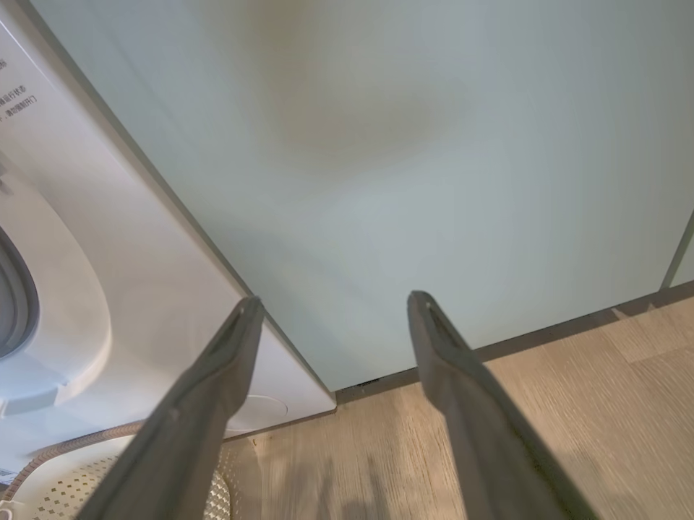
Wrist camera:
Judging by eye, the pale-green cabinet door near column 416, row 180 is 0.267 metres from the camera.
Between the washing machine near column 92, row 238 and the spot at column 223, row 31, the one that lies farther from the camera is the washing machine near column 92, row 238.
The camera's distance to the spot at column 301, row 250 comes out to 0.296 metres.
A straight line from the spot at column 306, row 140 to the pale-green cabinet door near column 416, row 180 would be 0.088 metres long.
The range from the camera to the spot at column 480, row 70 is 0.220 metres.
